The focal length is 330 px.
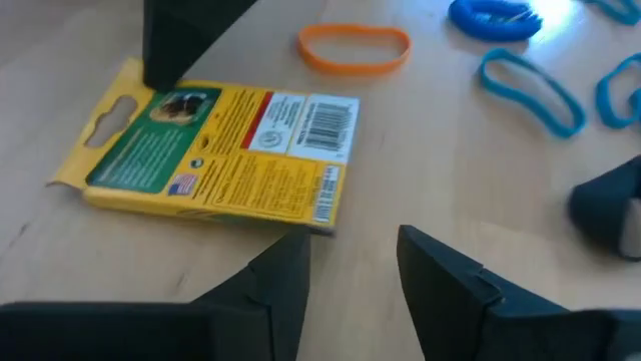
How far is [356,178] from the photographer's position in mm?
147

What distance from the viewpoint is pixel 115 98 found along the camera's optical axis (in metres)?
0.150

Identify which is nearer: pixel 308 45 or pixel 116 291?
pixel 116 291

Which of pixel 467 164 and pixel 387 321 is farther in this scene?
pixel 467 164

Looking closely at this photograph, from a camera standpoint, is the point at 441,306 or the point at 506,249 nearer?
the point at 441,306

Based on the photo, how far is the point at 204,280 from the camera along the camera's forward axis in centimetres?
11.7

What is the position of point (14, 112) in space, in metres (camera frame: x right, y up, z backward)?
(-0.146, 0.033, -0.151)

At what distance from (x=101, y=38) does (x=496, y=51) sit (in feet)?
0.780

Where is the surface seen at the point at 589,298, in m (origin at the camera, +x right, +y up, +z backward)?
(0.104, -0.045, -0.125)

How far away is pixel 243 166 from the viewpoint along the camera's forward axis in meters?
0.128

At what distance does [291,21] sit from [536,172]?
16.9 centimetres

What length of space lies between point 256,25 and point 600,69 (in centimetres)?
22.5

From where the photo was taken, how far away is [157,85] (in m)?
0.154

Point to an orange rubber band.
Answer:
(353, 47)

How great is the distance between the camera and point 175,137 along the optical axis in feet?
0.449

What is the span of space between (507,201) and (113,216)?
16.8 cm

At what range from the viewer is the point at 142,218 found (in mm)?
128

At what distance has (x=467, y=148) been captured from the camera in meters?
0.162
